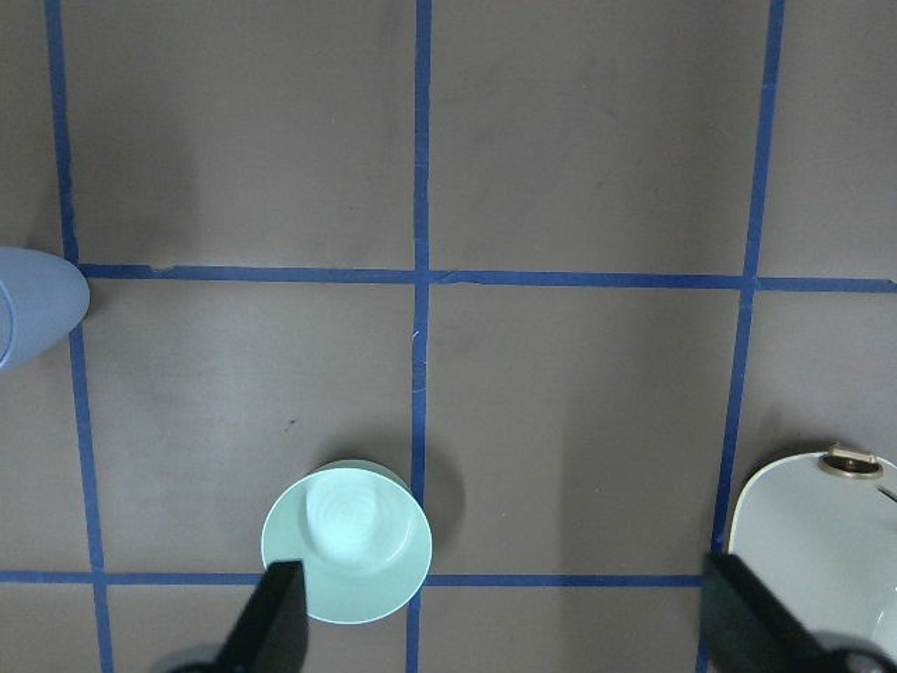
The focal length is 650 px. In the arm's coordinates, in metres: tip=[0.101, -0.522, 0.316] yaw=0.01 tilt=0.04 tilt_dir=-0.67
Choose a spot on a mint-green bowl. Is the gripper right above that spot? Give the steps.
Mint-green bowl: at (351, 519)
Where the gripper would land: (456, 357)
Gap right in the picture ≈ -0.082 m
Gap up in the picture ≈ -0.122 m
Picture right, in the arm's axes = (cos(yaw), sin(yaw)) = (cos(0.01), sin(0.01)) = (1.000, 0.010)
Picture up, in the arm's axes = (-sin(yaw), cos(yaw)) = (-0.010, 1.000)
Move = gap right * picture right + gap up * picture up = -0.082 * (1.000, 0.010) + (-0.122) * (-0.010, 1.000) = (-0.081, -0.123) m
Goal = tip + move = (0.101, -0.522) + (-0.081, -0.123) = (0.020, -0.645) m
Length of the move = sqrt((-0.081)^2 + (-0.123)^2) = 0.147 m
Lined up (within 0.02 m)? 0.147 >= 0.02, so no
